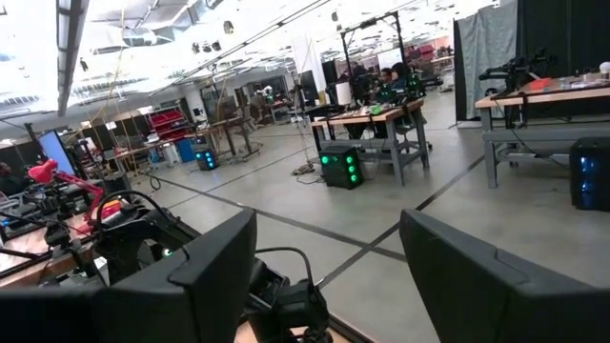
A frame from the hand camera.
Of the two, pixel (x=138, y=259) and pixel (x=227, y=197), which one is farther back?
When pixel (x=138, y=259) and pixel (x=227, y=197) are compared by camera distance, the farther is pixel (x=227, y=197).

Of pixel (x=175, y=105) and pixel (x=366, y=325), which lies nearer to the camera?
Of pixel (x=175, y=105) and pixel (x=366, y=325), the lower depth value goes to pixel (x=366, y=325).

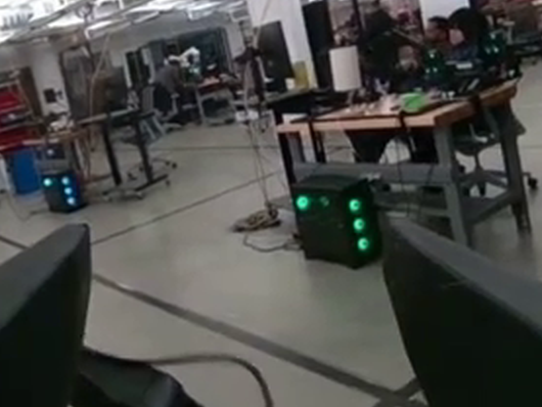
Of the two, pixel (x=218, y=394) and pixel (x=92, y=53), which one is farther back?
When pixel (x=218, y=394) and pixel (x=92, y=53) are compared by camera distance, the farther is pixel (x=92, y=53).

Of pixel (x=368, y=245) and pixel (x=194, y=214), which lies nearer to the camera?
Of pixel (x=368, y=245) and pixel (x=194, y=214), the lower depth value goes to pixel (x=368, y=245).

